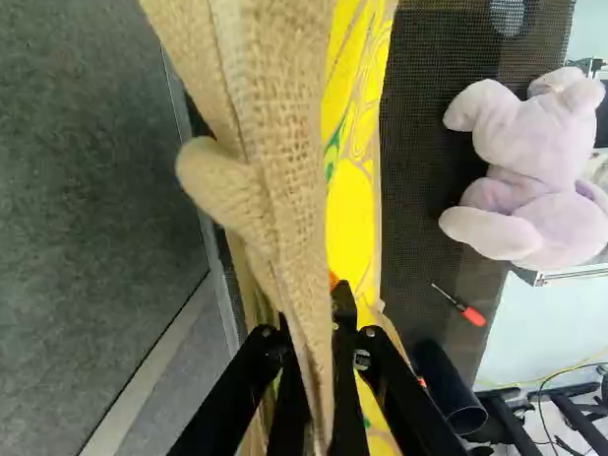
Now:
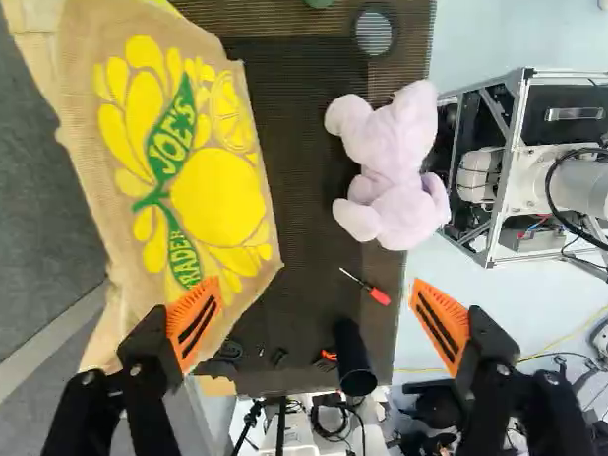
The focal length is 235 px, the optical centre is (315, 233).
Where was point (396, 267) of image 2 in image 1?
[494, 284]
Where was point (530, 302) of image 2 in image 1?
[581, 312]
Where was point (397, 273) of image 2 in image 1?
[494, 291]
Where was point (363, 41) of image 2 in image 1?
[497, 19]
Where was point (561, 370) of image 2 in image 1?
[604, 381]
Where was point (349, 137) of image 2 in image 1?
[490, 132]
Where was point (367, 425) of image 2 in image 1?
hidden
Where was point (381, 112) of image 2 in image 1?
[542, 102]
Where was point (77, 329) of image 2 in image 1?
[162, 370]
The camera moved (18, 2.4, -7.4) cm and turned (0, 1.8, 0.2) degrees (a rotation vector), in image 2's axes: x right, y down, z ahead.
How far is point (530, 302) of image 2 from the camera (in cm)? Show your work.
In image 1: (581, 312)
Lens distortion: too large to triangulate
Depth by eye: about 151.1 cm
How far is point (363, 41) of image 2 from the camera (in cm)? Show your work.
In image 1: (497, 19)
Lens distortion: too large to triangulate
Depth by eye: about 43.0 cm
